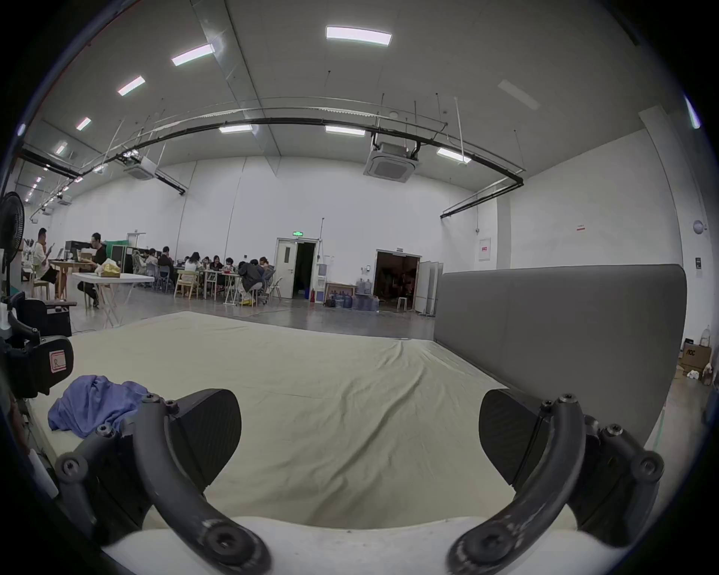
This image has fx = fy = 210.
Prompt: Quick one: depth of the surface at x=306, y=171?
Response: 6.86 m.

Prompt: For this image, is the camera closer to the surface at x=342, y=111 or not, when compared with the surface at x=454, y=115? Reply YES or NO.
Response: YES.

Prompt: Tell me the distance between the surface at x=510, y=129 and the surface at x=342, y=111.
Response: 4.40 m.

Prompt: How far is the surface at x=282, y=315 away from the surface at x=236, y=163?
Response: 6.62 m.

Prompt: Depth check: is the surface at x=236, y=163 in front of the surface at x=282, y=315 from the camera's point of view? Reply YES or NO.
Response: NO.

Prompt: Work out how far the surface at x=306, y=171 is from the surface at x=484, y=130.
Response: 6.01 m.

Prompt: So how far away from us is the surface at x=510, y=129 in this picture?
Response: 3.60 m.

